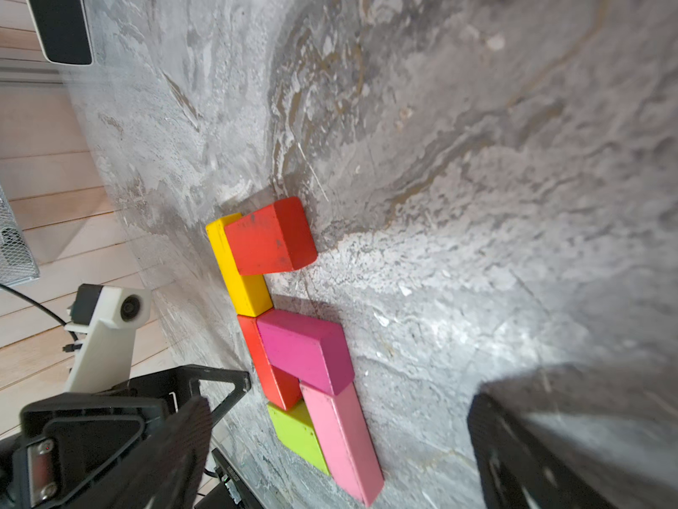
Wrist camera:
The magenta brick located at <303, 342> — how wide is it in reality? Round it.
3 cm
Where along the depth axis is the magenta brick located at <303, 342>, counting from the camera?
A) 14 cm B) 22 cm
A
